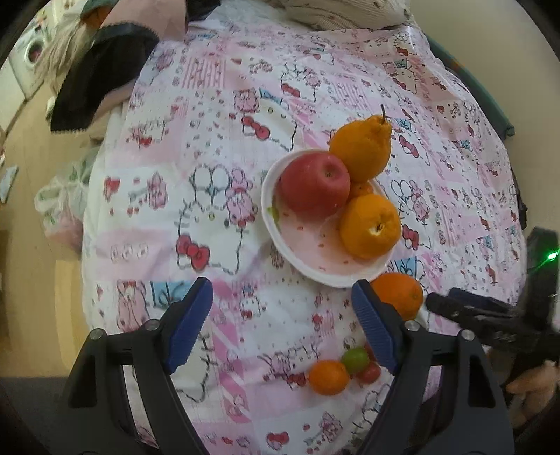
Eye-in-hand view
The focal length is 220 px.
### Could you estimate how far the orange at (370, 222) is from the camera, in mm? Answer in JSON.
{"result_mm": 230}

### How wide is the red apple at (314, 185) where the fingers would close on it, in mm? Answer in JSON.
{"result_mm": 84}

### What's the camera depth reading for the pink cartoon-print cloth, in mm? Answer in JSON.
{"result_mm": 336}

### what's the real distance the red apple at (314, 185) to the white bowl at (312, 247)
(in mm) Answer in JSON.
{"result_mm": 81}

